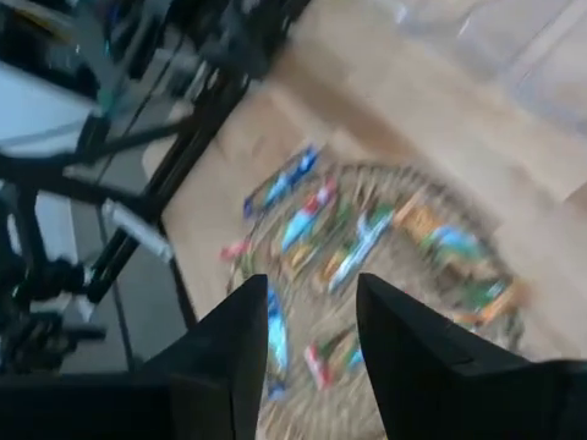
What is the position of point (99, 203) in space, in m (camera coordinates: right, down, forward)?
(-0.342, -0.029, 0.680)

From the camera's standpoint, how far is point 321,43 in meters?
0.577

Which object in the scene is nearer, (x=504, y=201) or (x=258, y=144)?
(x=504, y=201)

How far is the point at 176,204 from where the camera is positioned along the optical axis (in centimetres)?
74.1

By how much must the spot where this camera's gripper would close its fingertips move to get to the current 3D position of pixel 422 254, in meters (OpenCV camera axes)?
(0.124, 0.016, 0.295)

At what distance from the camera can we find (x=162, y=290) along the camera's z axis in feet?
2.326

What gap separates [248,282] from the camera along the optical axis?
0.096 meters

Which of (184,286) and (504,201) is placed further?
(184,286)

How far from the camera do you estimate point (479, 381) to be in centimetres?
5.4

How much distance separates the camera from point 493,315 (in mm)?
343

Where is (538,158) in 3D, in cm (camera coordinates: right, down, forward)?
(21.6, -5.4, 36.2)

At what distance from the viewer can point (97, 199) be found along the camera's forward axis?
67.4cm

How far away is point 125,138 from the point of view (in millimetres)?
642

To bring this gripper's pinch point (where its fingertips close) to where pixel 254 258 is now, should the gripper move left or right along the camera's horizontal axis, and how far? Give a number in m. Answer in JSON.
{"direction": "left", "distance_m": 0.057}

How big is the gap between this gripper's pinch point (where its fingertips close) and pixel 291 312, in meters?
0.399

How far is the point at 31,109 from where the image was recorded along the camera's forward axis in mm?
2782

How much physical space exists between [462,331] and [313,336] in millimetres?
412

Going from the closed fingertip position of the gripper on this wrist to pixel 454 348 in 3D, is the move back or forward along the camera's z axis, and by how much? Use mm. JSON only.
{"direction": "back", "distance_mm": 44}

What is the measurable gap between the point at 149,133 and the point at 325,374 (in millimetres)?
475

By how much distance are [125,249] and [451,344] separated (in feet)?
2.766

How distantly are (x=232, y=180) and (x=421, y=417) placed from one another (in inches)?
23.37

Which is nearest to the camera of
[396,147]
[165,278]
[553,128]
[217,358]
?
[217,358]

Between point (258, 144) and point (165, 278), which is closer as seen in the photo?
point (258, 144)

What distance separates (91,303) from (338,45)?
2.368ft

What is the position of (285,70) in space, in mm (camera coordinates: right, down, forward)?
(-13, -231, 616)

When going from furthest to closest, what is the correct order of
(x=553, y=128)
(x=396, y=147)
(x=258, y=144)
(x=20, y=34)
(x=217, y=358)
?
(x=20, y=34) > (x=258, y=144) > (x=396, y=147) > (x=553, y=128) > (x=217, y=358)

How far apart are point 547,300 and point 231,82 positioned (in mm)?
545
